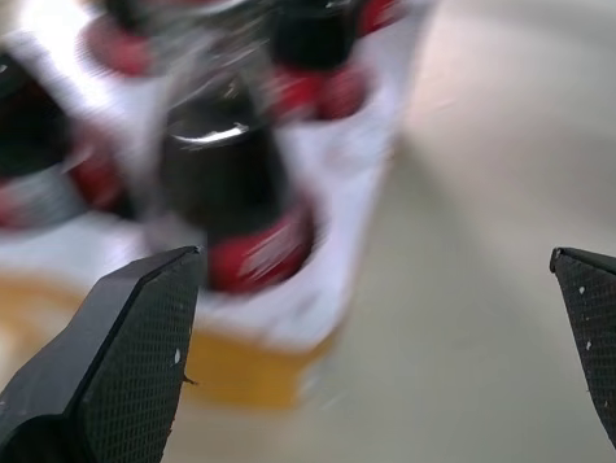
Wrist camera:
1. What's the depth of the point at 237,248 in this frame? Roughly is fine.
about 16 cm
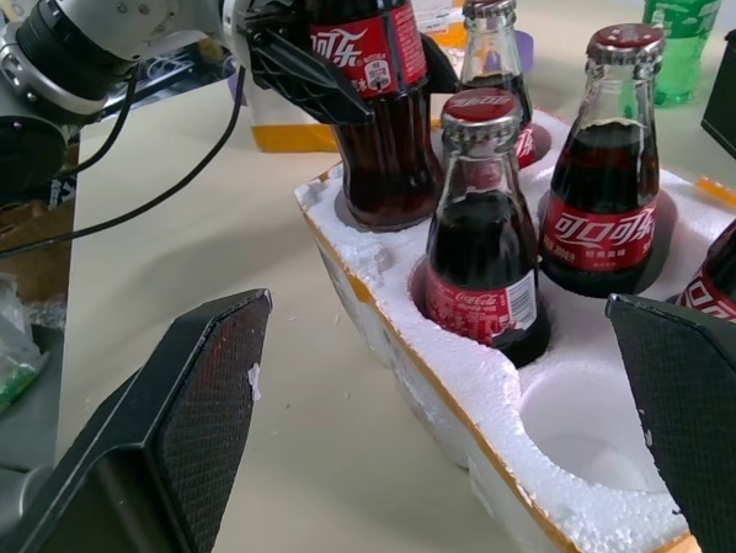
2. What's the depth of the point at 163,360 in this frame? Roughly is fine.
about 7 cm
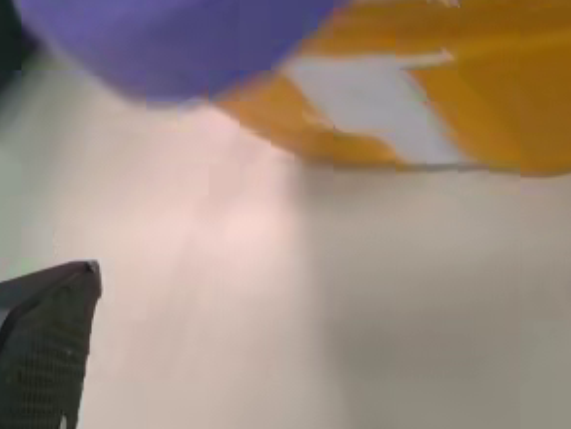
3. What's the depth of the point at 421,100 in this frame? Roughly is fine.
about 22 cm
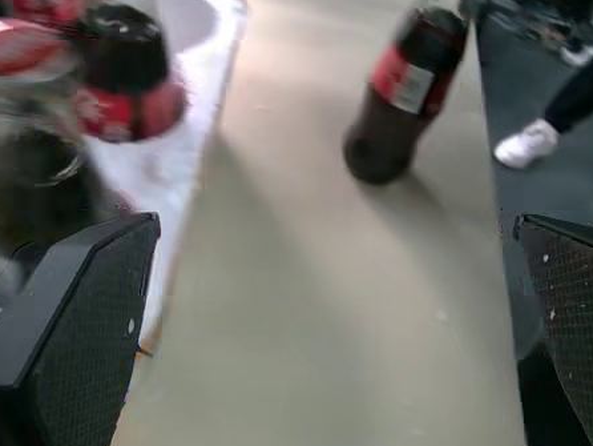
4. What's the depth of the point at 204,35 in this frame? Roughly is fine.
about 31 cm
